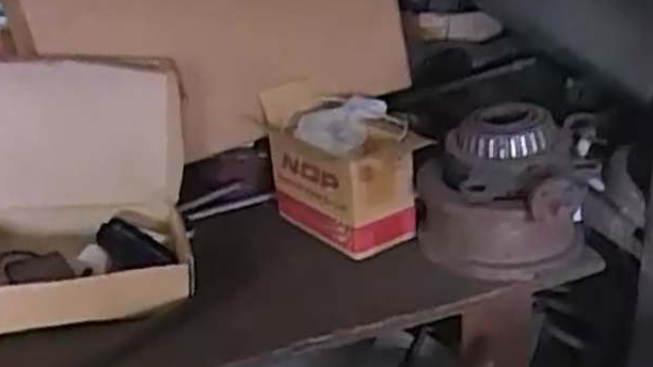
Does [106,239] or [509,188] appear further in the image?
[106,239]

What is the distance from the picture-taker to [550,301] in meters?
1.515

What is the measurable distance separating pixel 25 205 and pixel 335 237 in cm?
41.5

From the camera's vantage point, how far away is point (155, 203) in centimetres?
119.7

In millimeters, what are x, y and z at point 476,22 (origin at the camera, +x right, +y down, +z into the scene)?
(323, -346, 1833)

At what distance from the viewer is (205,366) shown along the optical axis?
3.116ft

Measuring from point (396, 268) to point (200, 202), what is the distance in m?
0.359

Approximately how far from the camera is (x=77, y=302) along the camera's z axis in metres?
1.044

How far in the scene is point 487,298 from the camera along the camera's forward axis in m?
1.082

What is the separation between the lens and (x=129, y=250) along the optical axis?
1143 mm

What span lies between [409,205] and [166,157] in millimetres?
337

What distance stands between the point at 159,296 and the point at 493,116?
490 mm

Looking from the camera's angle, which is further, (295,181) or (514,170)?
(295,181)

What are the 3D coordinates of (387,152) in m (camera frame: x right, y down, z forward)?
(0.084, -0.043, 1.168)

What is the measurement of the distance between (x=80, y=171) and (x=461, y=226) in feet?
1.684

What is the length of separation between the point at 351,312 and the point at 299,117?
0.395 meters

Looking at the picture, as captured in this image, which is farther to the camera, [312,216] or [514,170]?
[312,216]

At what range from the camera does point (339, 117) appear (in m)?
1.209

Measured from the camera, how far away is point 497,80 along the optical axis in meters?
1.633

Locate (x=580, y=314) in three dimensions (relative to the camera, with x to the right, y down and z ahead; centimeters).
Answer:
(44.3, 22.7, 146.6)

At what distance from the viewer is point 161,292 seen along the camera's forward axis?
1029 mm
